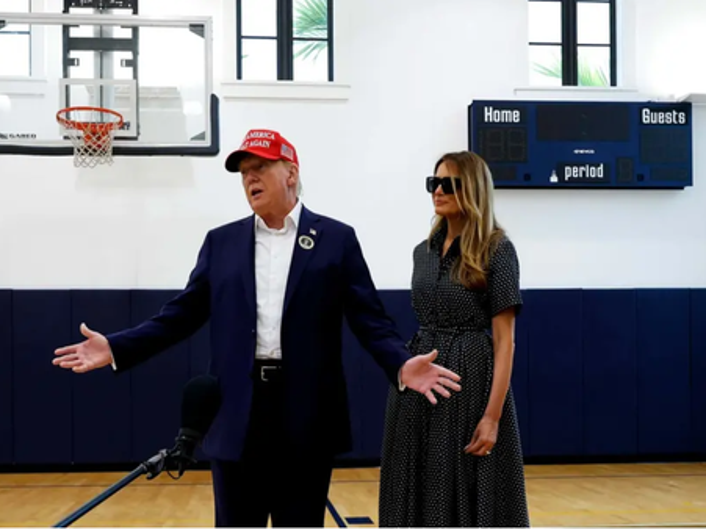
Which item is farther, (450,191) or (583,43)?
(583,43)

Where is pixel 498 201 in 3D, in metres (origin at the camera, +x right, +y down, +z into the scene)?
(1.26, -0.55, 6.18)

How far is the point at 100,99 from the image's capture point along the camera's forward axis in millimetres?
5075

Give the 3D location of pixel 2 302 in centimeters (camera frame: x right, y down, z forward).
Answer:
(-287, 31, 556)

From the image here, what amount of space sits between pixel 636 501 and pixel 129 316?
4019mm

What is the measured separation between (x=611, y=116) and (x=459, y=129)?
129cm

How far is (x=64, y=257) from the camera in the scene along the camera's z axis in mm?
5674

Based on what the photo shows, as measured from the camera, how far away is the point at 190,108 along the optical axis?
527 cm

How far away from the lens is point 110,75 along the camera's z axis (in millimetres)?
5103

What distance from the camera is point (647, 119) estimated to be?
6172 millimetres

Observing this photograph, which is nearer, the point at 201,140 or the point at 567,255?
the point at 201,140

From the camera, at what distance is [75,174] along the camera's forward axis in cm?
570

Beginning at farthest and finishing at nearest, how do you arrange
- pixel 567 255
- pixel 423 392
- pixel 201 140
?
pixel 567 255 → pixel 201 140 → pixel 423 392

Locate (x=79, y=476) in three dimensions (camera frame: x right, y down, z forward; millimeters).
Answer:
(-2182, 1691, 5450)

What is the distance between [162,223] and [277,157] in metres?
4.08

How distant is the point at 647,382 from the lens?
6.21 metres

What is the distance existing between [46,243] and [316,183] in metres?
2.32

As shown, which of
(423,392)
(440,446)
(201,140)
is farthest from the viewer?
(201,140)

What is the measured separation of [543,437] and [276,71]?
393 cm

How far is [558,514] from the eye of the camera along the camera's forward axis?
4.48 metres

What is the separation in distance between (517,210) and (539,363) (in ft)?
4.37

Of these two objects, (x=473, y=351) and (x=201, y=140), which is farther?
(x=201, y=140)

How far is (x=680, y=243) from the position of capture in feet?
21.0
